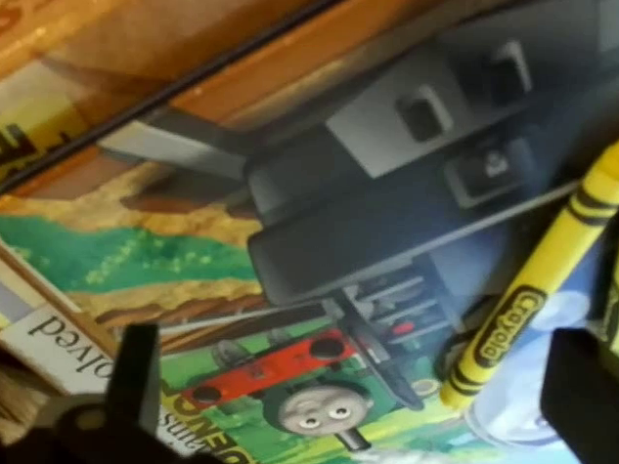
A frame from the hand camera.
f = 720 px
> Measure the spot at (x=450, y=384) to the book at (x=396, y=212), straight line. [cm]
Approximately 5.8 cm.
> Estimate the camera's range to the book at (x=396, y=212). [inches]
Roughly 6.2 in from the viewpoint.
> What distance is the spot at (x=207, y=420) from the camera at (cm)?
Estimated at 20.3 cm.
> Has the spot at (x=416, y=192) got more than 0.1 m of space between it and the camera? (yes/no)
yes
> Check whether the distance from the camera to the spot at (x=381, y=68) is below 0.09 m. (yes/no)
no
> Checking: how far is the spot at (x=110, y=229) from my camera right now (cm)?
It's about 14.9 cm away.
